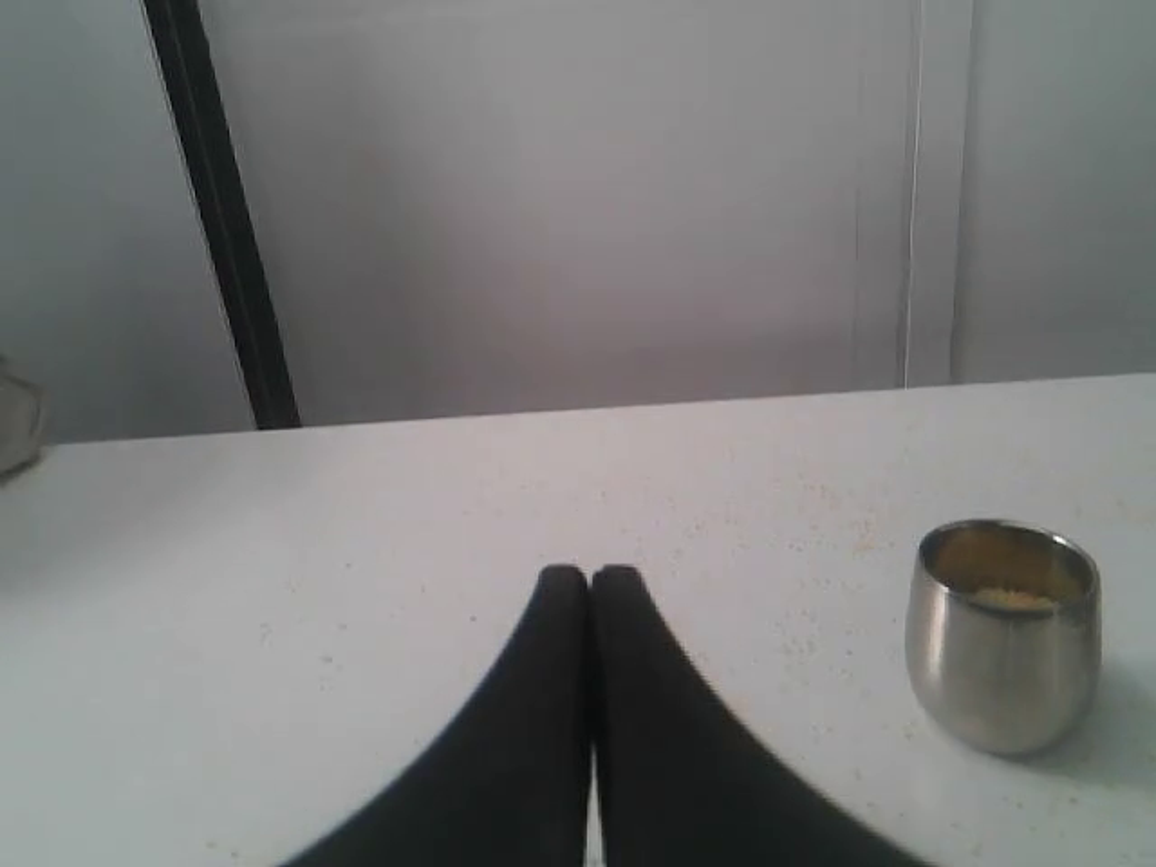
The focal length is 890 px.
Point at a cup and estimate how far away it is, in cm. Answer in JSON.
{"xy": [1001, 631], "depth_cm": 33.9}
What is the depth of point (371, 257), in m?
1.11
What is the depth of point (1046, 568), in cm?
37.8
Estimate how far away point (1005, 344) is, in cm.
113.6
